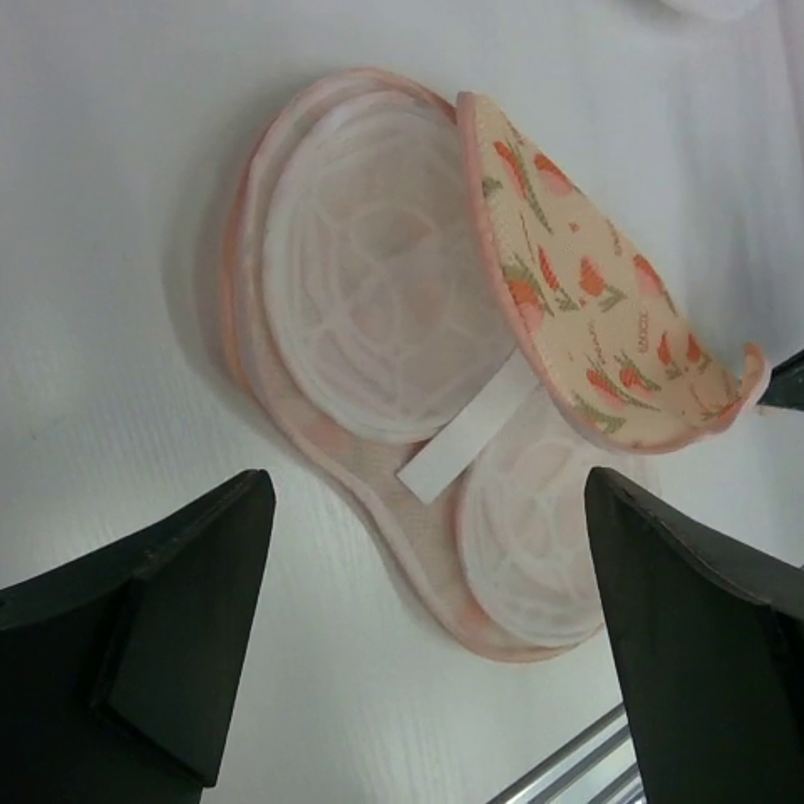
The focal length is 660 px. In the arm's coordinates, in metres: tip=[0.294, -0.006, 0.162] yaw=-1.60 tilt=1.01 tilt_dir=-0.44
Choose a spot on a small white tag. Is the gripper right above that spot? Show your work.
Small white tag: pixel (468, 434)
Where the gripper would land: (238, 453)
Offset right in the image ≈ 0.113 m
Offset up in the image ≈ 0.007 m
Image right, in the arm's axes = (cos(yaw), sin(yaw)) = (cos(-1.60), sin(-1.60)) = (-0.029, -1.000)
Image up, in the arm's axes = (-sin(yaw), cos(yaw)) = (1.000, -0.029)
Move = offset right × image right + offset up × image up = 0.113 × (-0.029, -1.000) + 0.007 × (1.000, -0.029) = (0.004, -0.113) m
Target = tip + move = (0.294, -0.006) + (0.004, -0.113) = (0.298, -0.119) m
Distance to move = √(0.004² + (-0.113)²) = 0.113 m
Lined up (within 0.02 m)? 0.113 ≥ 0.02, so no
